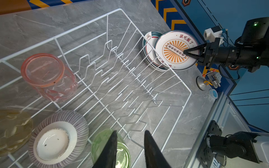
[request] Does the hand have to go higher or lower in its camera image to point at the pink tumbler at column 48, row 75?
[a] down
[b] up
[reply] b
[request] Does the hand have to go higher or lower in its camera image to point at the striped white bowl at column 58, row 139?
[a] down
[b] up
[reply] a
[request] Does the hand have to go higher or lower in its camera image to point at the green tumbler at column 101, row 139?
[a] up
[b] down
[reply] b
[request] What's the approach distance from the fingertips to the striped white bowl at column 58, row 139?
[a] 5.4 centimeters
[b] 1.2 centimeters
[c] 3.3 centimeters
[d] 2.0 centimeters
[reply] a
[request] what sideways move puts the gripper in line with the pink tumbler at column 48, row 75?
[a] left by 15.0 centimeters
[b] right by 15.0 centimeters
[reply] a
